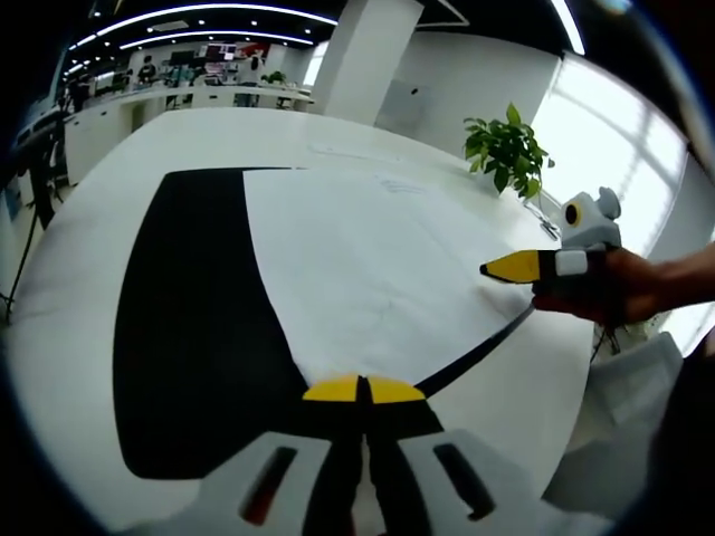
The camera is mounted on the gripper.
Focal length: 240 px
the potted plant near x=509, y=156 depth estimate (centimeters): 66.8
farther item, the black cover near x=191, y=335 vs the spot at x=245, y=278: spot at x=245, y=278
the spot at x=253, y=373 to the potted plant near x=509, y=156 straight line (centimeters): 94.8
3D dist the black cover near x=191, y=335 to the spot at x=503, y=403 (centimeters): 22.0
